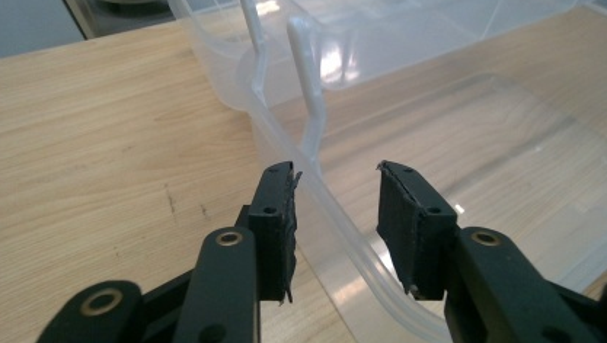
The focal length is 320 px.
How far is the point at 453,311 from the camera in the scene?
0.228 feet

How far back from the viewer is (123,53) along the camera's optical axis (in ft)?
1.20

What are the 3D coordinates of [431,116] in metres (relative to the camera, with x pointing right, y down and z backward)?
(0.126, -0.054, -0.309)

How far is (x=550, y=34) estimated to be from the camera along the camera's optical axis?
1.380 ft

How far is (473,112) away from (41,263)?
0.38m

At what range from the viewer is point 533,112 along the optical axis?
1.038 feet

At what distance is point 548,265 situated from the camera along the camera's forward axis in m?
0.22

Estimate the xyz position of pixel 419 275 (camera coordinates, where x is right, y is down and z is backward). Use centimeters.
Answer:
(2.9, 2.6, -7.8)

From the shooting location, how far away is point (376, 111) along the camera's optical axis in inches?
12.33

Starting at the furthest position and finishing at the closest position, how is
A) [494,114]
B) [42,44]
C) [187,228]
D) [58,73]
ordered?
[42,44], [58,73], [494,114], [187,228]

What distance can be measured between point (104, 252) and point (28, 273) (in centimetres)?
4.5

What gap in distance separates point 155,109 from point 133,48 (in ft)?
0.39

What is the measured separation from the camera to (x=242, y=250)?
0.07m

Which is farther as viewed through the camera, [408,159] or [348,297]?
[408,159]

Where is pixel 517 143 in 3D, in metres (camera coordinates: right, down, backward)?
(0.198, -0.026, -0.289)

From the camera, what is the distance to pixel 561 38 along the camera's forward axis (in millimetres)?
414

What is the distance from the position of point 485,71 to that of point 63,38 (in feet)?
4.49

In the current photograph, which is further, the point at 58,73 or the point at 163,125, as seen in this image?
the point at 58,73

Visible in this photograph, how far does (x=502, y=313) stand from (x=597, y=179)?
30.6 cm

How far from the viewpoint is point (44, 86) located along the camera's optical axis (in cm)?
32.4

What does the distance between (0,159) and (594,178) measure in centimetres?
50.2

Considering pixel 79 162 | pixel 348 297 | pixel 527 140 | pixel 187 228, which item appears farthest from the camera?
pixel 527 140

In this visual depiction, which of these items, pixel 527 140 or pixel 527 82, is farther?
pixel 527 82
